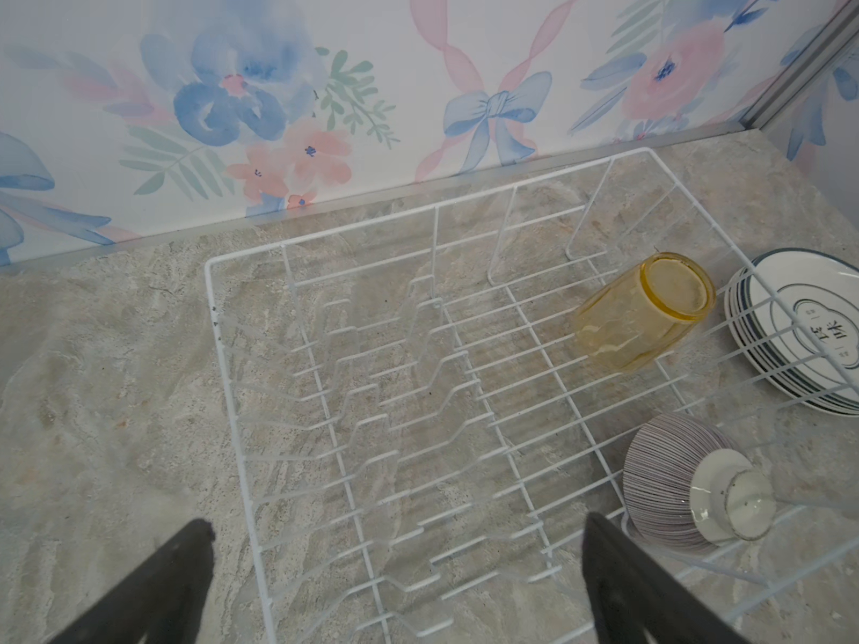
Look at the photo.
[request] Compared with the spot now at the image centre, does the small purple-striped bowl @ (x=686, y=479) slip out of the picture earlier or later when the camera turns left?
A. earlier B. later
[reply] A
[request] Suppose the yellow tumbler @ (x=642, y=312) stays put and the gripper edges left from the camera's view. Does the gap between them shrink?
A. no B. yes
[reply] A
